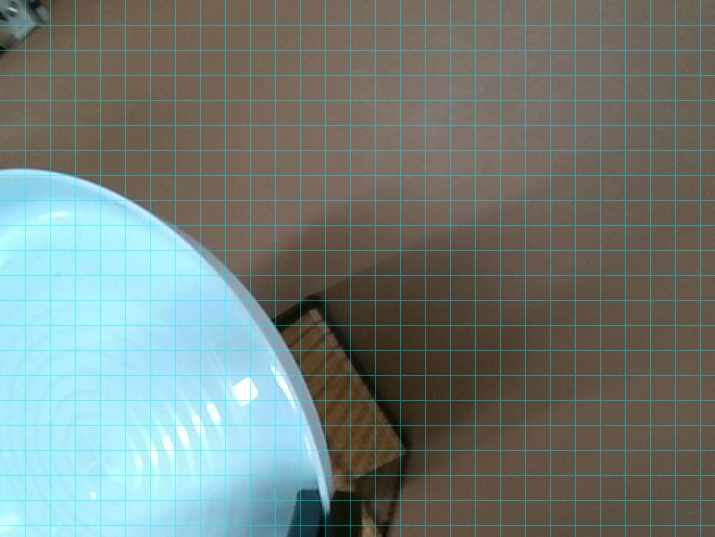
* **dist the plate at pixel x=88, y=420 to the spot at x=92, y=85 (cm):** 41.9
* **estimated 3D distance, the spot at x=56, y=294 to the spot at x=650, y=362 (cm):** 44.5
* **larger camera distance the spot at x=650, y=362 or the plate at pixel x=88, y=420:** spot at x=650, y=362
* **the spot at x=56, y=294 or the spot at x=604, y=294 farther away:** spot at x=604, y=294
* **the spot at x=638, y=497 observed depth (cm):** 49.3
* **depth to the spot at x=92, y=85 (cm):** 53.3
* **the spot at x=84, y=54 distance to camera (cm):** 53.0
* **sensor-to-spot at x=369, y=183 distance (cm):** 49.9
